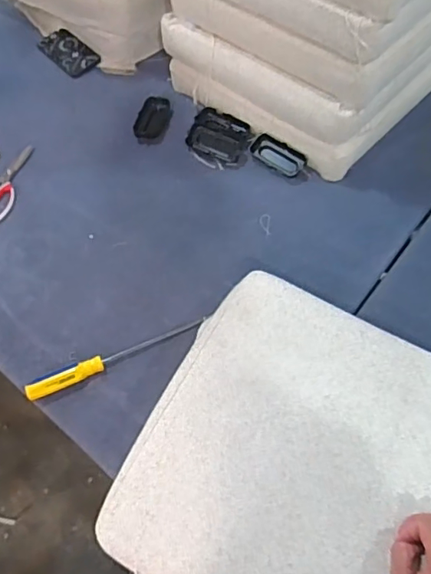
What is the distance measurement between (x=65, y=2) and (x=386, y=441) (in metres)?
1.104

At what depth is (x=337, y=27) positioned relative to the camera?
0.747 meters

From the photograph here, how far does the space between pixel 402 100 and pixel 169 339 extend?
2.153 ft

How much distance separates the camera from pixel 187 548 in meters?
0.621

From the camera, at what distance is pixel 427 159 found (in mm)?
1009

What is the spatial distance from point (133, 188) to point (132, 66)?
377 millimetres

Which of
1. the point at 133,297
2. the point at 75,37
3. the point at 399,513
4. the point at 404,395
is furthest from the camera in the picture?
the point at 75,37

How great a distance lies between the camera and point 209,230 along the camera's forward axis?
917 mm

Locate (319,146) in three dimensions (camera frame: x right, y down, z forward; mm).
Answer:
(193, -261, 940)

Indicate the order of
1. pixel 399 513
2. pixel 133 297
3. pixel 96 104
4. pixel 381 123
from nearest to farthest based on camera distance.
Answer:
pixel 399 513
pixel 133 297
pixel 381 123
pixel 96 104

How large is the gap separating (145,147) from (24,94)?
350 mm

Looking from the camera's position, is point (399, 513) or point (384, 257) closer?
point (399, 513)

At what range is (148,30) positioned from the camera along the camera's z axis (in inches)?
44.78

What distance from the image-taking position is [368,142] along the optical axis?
0.983m

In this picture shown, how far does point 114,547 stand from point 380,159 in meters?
0.816

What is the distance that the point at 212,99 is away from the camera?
1.056 m

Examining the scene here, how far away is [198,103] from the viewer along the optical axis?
1.082 metres

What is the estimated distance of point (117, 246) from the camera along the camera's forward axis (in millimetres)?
924

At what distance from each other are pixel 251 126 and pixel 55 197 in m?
0.411

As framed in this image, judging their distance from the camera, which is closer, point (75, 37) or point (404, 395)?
point (404, 395)

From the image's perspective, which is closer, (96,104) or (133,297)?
(133,297)

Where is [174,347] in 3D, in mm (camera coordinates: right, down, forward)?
(-64, 94, 819)

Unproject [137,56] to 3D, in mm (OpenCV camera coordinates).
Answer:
(-181, -537, 1163)
